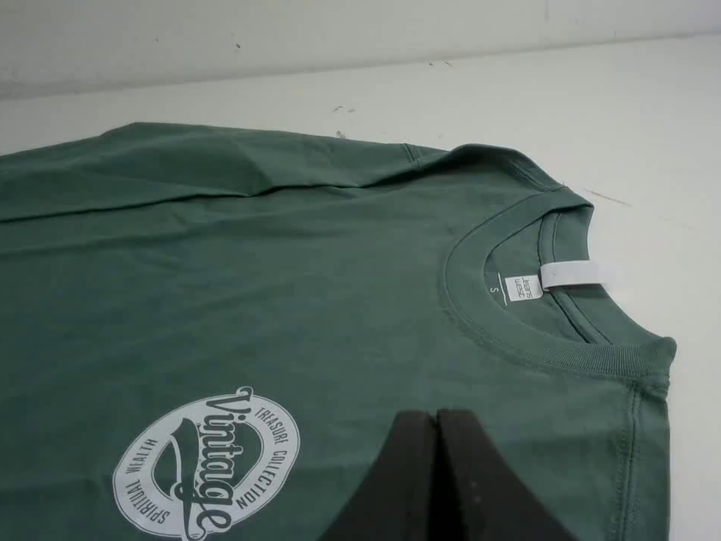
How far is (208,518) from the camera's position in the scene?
289mm

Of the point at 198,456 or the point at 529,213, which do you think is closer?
the point at 198,456

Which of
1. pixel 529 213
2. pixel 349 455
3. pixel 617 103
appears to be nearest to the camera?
pixel 349 455

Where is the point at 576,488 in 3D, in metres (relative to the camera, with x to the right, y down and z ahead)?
(0.089, 0.090, 0.275)

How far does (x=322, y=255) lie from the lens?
449 millimetres

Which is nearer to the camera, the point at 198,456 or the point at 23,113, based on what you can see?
the point at 198,456

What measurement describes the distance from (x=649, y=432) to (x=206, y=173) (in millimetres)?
391

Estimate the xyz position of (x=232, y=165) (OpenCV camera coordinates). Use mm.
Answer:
(-101, -83, 554)

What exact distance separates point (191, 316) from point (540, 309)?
0.665 feet

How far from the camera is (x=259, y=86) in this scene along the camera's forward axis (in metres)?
0.775

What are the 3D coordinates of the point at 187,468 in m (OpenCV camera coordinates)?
(-0.078, 0.089, 0.314)

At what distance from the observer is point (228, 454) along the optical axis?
0.317m

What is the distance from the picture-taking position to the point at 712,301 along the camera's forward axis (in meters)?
0.359

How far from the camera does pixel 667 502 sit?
0.265 m

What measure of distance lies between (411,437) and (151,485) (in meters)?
0.239

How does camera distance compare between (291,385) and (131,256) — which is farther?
(131,256)

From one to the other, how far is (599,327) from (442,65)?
49.2 centimetres

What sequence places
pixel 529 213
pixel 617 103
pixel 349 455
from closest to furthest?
pixel 349 455 < pixel 529 213 < pixel 617 103

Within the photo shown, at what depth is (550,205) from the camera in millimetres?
465

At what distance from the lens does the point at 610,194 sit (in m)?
0.477

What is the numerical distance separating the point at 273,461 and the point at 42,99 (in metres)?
0.650

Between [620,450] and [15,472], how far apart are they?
27.4cm

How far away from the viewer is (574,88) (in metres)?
0.666
